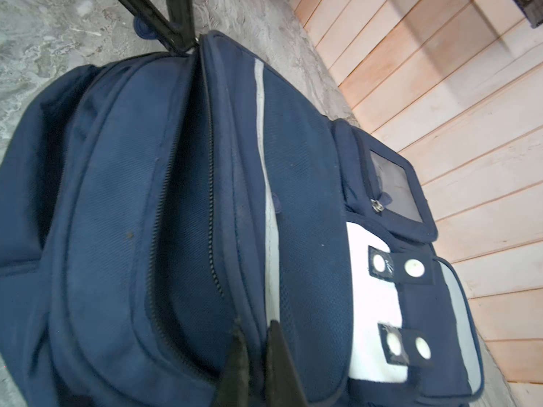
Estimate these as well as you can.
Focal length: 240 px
Camera distance of the surface at (72, 333)? Reply in plain English.
The surface at (72, 333) is at a depth of 3.7 inches.

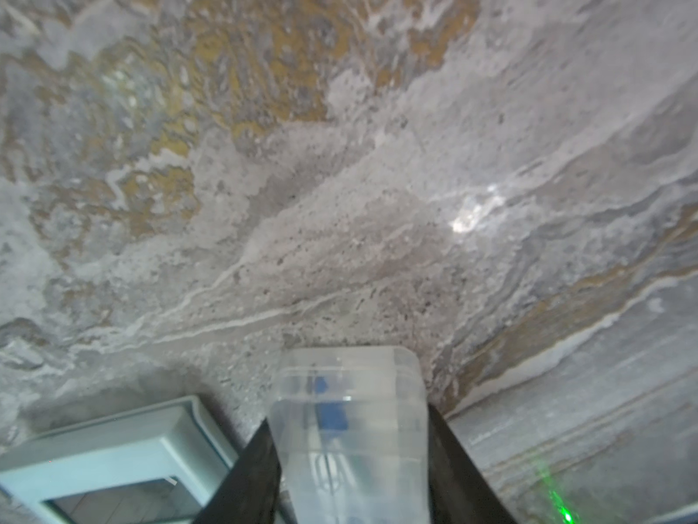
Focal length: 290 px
Camera distance of the surface at (357, 194)? Reply in plain English.
The surface at (357, 194) is at a depth of 2.7 inches.

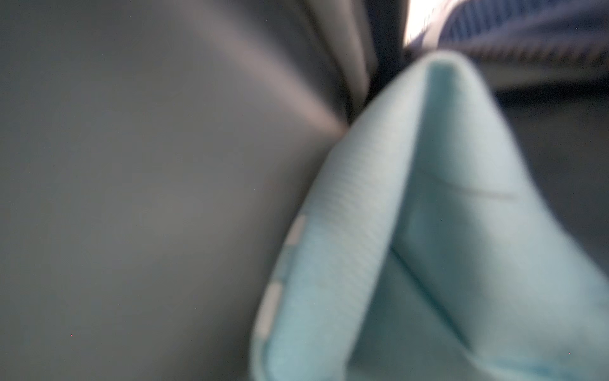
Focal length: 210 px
Camera distance of the surface at (301, 331)? Reply in plain English.
The surface at (301, 331) is at a depth of 2.5 inches.

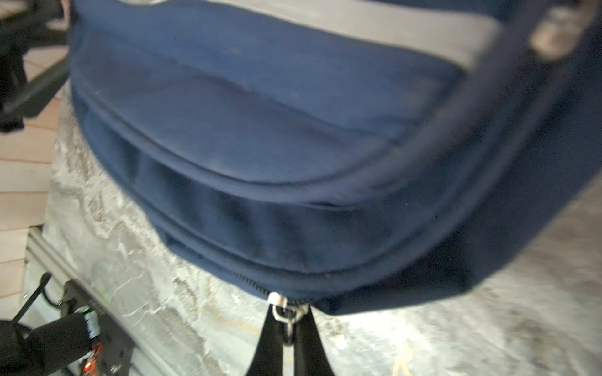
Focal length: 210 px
Camera distance of the surface at (242, 330)? Reply in plain English.
The surface at (242, 330) is at a depth of 8.7 inches.

